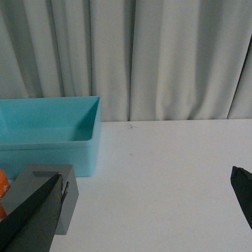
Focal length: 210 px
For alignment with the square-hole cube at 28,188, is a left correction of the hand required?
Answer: yes
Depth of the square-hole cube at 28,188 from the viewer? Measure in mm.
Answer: 341mm from the camera.
